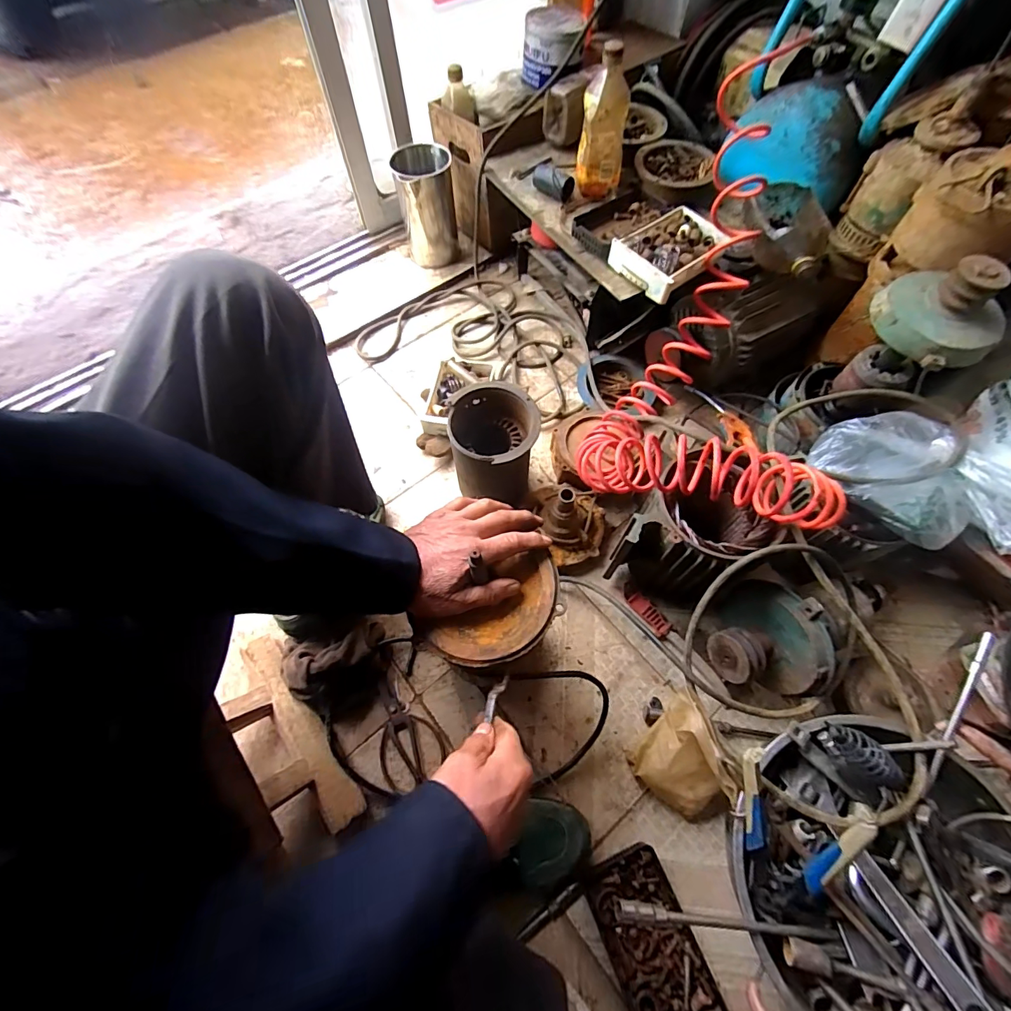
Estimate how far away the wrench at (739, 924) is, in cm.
46.1
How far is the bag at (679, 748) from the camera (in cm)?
59.0
